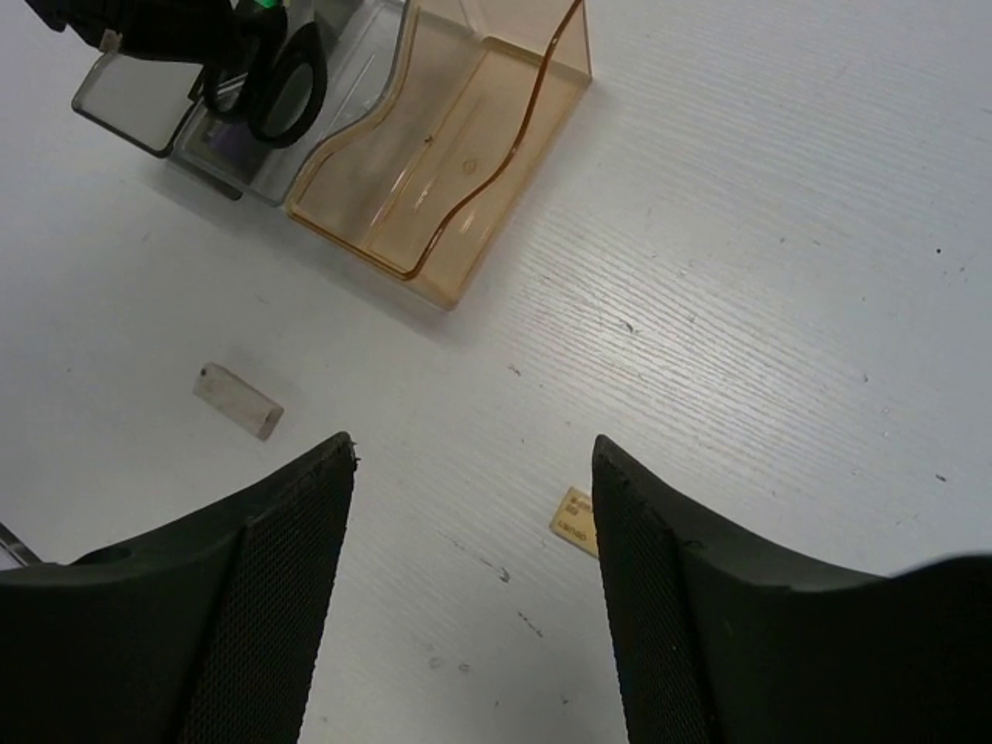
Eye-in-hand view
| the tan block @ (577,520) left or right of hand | right |
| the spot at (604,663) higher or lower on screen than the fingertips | lower |
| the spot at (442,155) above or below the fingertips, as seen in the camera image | above |
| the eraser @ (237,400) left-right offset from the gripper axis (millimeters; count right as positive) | -141 |
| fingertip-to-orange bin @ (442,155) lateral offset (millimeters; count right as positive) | -26 |
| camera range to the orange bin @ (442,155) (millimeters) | 348 |
